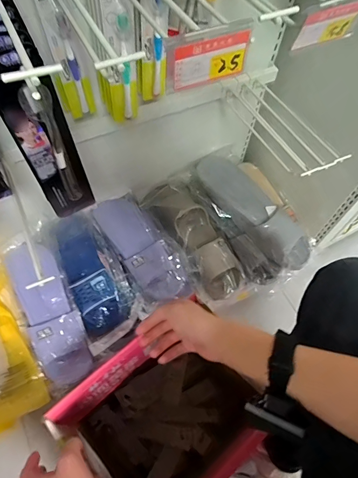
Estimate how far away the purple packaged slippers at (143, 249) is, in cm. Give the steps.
Opposite edges: (113, 198), (178, 298)
Actual size: about 30.9 cm
Size in the image = sqrt((178 - 113)^2 + (298 - 198)^2) = 119 px
Focal length: about 340 px
Distance = focal length * actual size / size in the image = 340 * 30.9 / 119 = 88.3 cm
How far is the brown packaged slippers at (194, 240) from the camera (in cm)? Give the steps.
Opposite edges: (157, 186), (235, 293)
Actual size: about 35.5 cm
Size in the image = sqrt((235 - 157)^2 + (293 - 186)^2) = 132 px
Distance = focal length * actual size / size in the image = 340 * 35.5 / 132 = 91.4 cm
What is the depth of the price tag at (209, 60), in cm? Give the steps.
Opposite edges: (166, 63), (250, 42)
Actual size: about 7.3 cm
Size in the image = sqrt((250 - 166)^2 + (63 - 42)^2) = 87 px
Distance = focal length * actual size / size in the image = 340 * 7.3 / 87 = 28.5 cm
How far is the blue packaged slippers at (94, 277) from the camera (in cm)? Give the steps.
Opposite edges: (69, 215), (114, 329)
Actual size: about 29.6 cm
Size in the image = sqrt((114 - 69)^2 + (329 - 215)^2) = 123 px
Distance = focal length * actual size / size in the image = 340 * 29.6 / 123 = 81.8 cm
